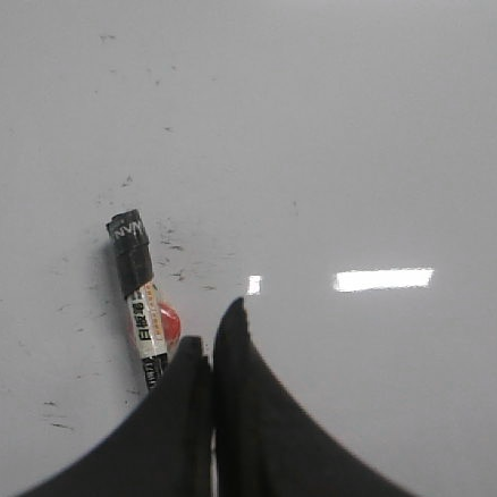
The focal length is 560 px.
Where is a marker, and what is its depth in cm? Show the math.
Location: (127, 232)
Edge pixels: (127, 303), (157, 295)
Size in the image = sqrt((157 - 127)^2 + (303 - 295)^2) = 31 px
Real size ≈ 1.7 cm
Distance = focal length * real size / size in the image = 560 * 1.7 / 31 = 30.7 cm
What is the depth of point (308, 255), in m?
0.337
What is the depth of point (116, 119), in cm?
34.5
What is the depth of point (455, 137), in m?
0.346
